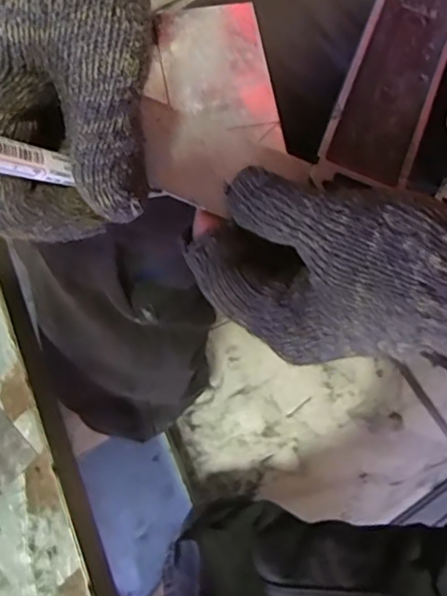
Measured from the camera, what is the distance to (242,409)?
34.94 inches

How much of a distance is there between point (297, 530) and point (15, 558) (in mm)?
293

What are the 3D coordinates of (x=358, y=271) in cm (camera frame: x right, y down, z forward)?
(5.3, -1.2, 22.9)

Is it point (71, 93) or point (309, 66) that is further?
point (309, 66)

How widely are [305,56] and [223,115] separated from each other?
5.9 centimetres

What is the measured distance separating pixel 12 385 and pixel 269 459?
572mm

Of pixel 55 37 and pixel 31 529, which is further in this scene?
pixel 31 529

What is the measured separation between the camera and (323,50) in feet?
0.966

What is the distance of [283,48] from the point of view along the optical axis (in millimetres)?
291

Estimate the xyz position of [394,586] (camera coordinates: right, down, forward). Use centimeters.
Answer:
(10.0, 16.9, 37.2)

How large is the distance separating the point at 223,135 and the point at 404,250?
10.9 centimetres

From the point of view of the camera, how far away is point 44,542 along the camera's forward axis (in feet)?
1.114

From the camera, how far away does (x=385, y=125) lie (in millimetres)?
288

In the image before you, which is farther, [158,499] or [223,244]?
[158,499]

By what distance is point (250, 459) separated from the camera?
0.867 meters

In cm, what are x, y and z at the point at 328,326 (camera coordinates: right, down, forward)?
(4.3, 1.1, 24.2)

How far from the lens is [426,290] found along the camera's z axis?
0.734 ft

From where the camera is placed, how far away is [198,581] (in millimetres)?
563

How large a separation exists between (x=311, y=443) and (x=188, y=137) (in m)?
0.672

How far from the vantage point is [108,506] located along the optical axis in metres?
0.736

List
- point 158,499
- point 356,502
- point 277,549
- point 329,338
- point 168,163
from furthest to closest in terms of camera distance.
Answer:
point 356,502
point 158,499
point 277,549
point 168,163
point 329,338

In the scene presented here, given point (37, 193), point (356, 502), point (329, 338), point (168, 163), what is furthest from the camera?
point (356, 502)

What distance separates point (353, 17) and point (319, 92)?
0.161 ft
